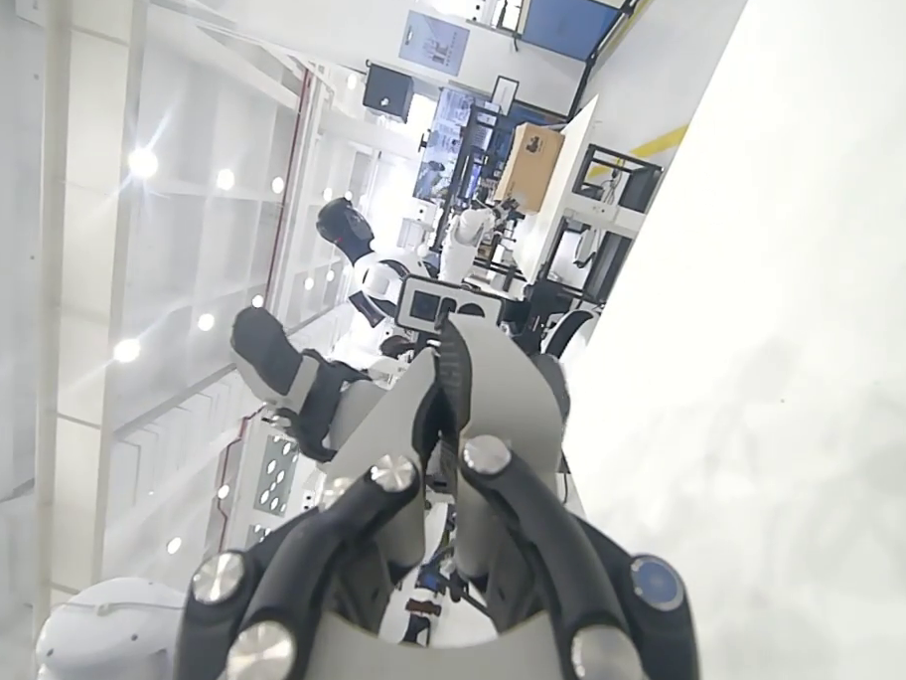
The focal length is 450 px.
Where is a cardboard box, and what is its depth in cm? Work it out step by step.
Position in the image: (536, 147)
Edge pixels: (517, 205), (542, 127)
Span in pixels = √((542 - 517)² + (205 - 127)²) = 82 px
True span ≈ 28.4 cm
Depth = focal length · true span / span in pixels = 450 · 28.4 / 82 = 155.9 cm
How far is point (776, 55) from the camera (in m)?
0.38
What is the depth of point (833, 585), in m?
0.19
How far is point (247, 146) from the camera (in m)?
4.88
